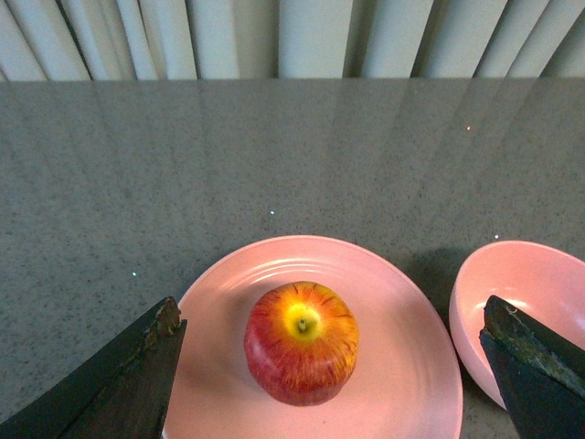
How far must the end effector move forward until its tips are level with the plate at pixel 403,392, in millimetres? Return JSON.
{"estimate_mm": 80}

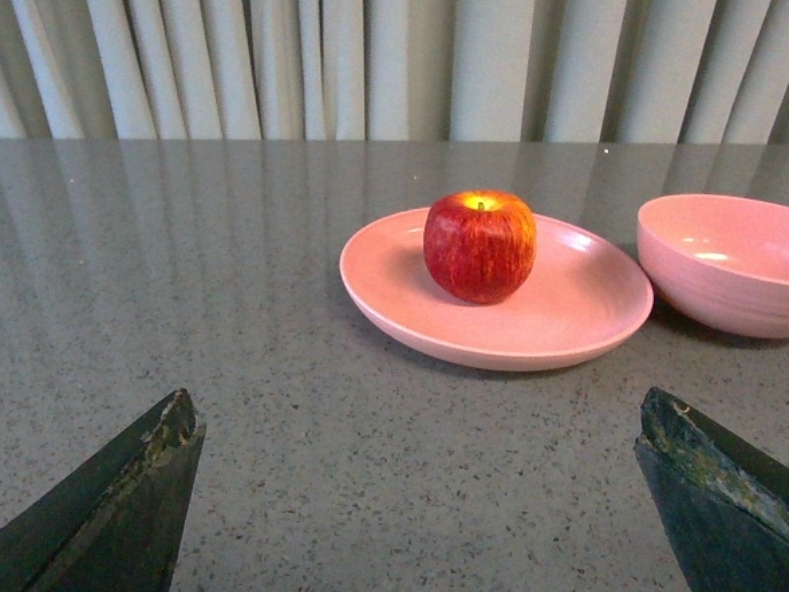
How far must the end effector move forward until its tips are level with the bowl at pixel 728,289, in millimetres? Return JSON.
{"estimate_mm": 168}

